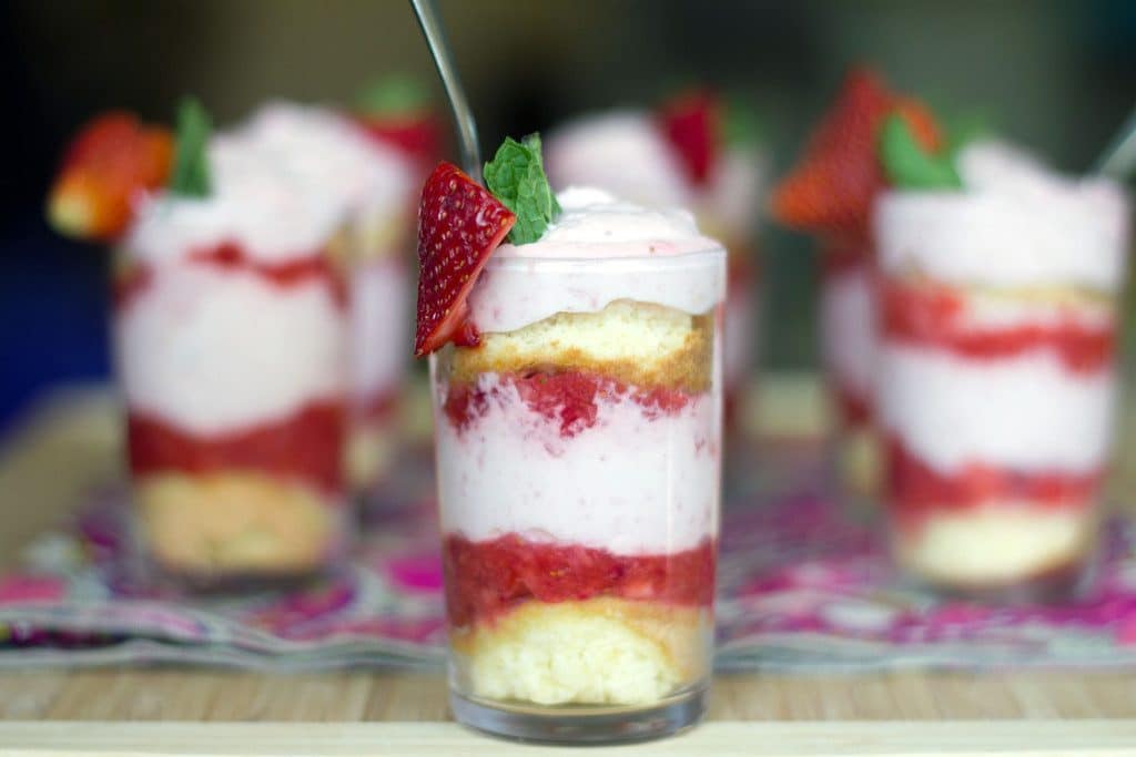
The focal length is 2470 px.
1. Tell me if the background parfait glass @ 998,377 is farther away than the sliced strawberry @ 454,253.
yep
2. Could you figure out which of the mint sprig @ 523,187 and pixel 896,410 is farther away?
It's pixel 896,410.
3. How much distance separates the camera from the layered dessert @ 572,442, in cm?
48.9 centimetres, roughly.
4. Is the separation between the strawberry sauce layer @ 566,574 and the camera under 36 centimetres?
nope
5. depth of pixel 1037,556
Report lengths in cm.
Roughly 60.7 centimetres.
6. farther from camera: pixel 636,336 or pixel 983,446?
Pixel 983,446.
